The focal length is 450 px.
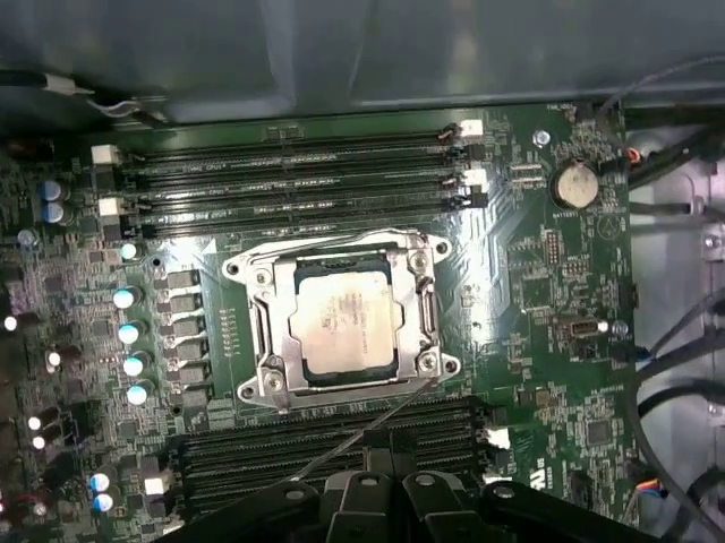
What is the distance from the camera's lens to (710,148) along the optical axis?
0.23 m

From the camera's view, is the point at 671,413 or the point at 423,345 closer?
the point at 423,345

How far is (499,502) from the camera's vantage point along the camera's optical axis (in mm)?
105

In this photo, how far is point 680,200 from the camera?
240 millimetres

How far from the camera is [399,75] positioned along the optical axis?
164 mm

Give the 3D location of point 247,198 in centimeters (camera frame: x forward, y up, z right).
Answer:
(19.6, 3.4, -5.0)

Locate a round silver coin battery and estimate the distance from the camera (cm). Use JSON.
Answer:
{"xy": [577, 184], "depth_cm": 20.9}

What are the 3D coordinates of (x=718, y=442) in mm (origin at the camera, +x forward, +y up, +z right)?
(250, -94, 201)

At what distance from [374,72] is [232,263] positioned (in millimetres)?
99

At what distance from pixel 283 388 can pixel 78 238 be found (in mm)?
110

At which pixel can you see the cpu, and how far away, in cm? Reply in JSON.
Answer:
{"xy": [342, 328], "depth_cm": 19.8}

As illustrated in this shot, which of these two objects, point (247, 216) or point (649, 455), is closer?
point (247, 216)

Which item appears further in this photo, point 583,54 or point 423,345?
point 423,345

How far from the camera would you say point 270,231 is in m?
0.20

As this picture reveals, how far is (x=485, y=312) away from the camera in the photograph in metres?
0.21

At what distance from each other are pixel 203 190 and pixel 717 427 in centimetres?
30.0

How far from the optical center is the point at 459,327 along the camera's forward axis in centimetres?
21.3

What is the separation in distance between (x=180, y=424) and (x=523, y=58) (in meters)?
0.21

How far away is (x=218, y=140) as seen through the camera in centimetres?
19.3
